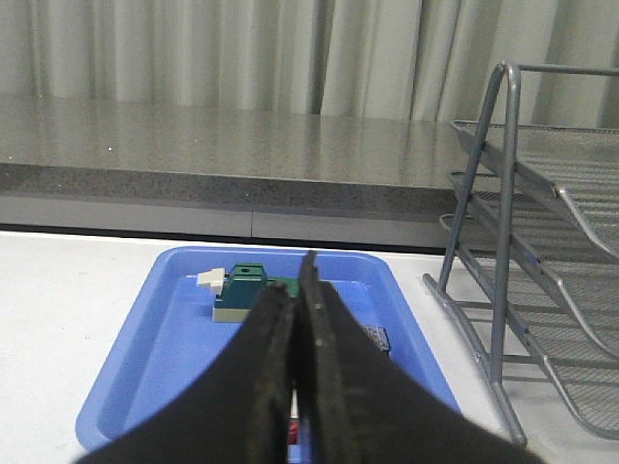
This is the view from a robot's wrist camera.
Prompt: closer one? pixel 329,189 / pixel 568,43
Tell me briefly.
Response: Pixel 329,189 is the nearer one.

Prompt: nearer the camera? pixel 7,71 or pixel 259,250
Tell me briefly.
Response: Pixel 259,250 is closer.

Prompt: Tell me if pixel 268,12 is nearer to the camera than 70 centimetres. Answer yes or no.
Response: no

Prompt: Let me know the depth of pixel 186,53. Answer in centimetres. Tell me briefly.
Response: That's 119.7 centimetres.

